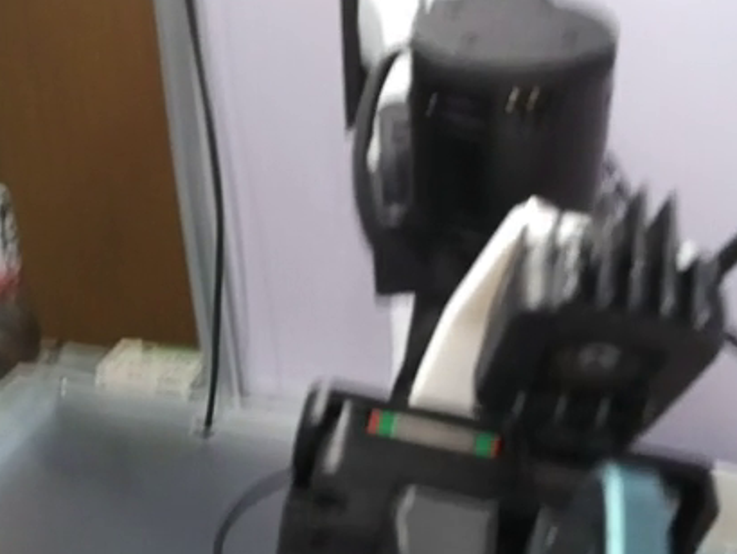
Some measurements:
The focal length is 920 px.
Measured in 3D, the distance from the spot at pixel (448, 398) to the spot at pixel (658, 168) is 519 mm.
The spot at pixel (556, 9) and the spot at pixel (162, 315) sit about 1460 mm from each other.
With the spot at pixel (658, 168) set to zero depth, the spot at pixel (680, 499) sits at -470 mm.
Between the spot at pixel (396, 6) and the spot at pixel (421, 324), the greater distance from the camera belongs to the spot at pixel (396, 6).
